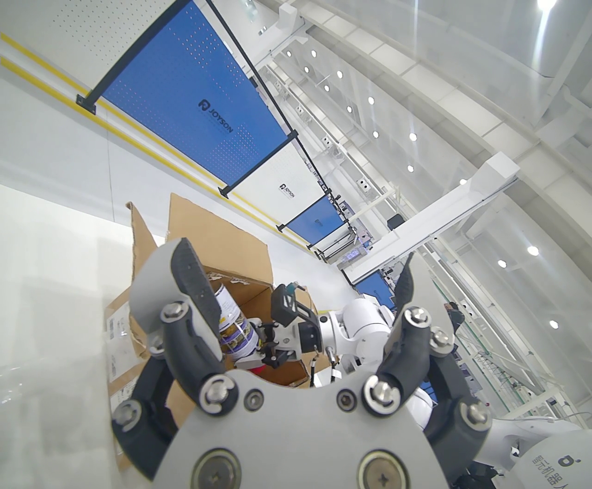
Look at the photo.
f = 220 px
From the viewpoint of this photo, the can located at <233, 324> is 0.4 m away.
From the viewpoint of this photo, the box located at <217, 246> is 0.4 m away.
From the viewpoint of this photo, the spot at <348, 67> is 7.9 m away.
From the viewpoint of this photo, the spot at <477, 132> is 5.7 m away.
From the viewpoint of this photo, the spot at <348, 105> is 8.3 m away.
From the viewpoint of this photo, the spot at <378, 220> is 7.7 m away.
